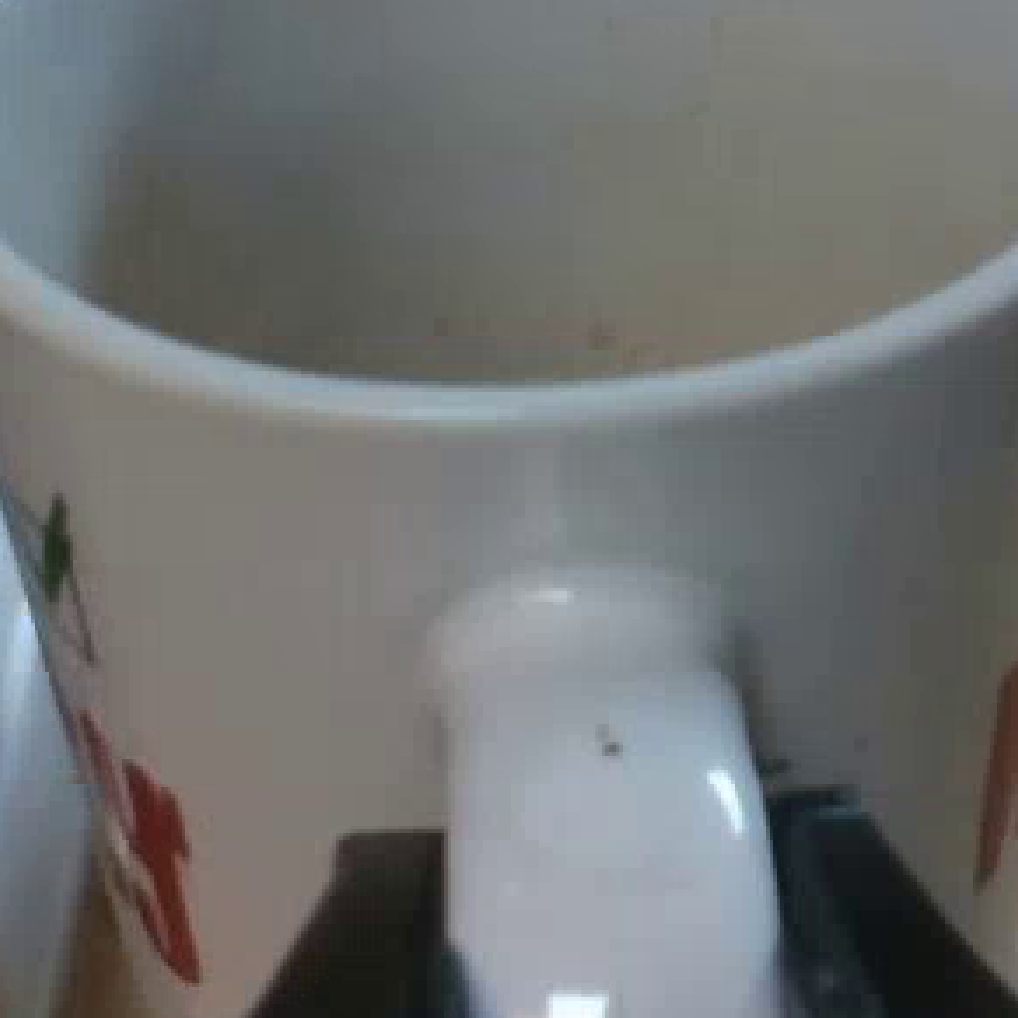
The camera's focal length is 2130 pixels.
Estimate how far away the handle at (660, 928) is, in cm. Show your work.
Actual size ~ 1.5 cm
Edges: (446, 939), (781, 922)
Apparent size = sqrt((781 - 446)**2 + (939 - 922)**2) = 335 px
Distance from the camera = focal length * actual size / apparent size = 2130 * 1.5 / 335 = 9.5 cm
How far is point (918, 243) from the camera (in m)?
0.18
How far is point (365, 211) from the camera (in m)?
0.19
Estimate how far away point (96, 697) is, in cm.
14.5
